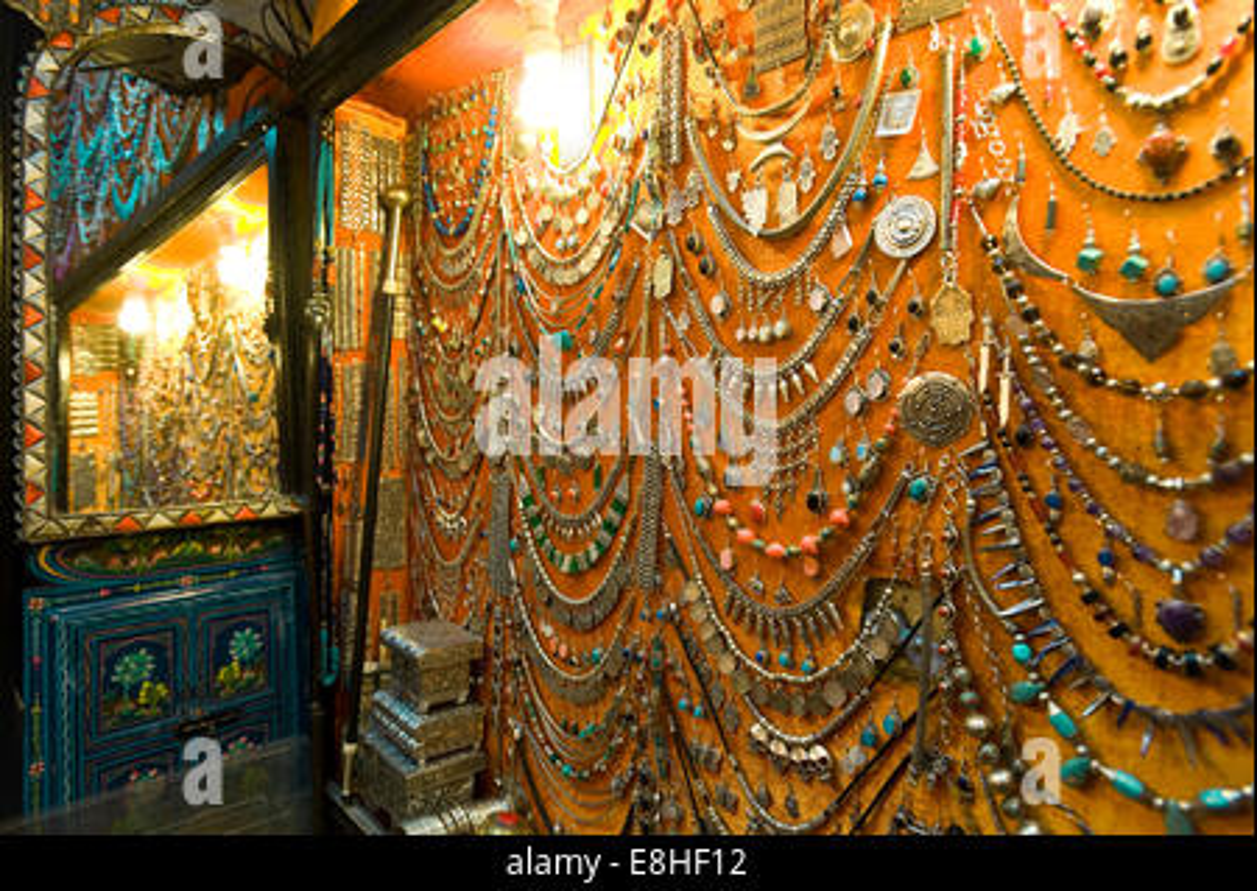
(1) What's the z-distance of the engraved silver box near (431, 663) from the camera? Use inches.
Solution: Around 48.7 in.
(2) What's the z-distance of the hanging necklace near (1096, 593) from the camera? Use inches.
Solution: Around 25.9 in.
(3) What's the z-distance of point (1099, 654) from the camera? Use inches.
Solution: Around 26.1 in.
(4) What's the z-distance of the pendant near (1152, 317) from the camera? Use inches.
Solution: Around 24.8 in.
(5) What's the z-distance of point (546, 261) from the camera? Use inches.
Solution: Around 46.3 in.
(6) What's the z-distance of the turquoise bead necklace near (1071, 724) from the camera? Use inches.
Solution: Around 26.4 in.
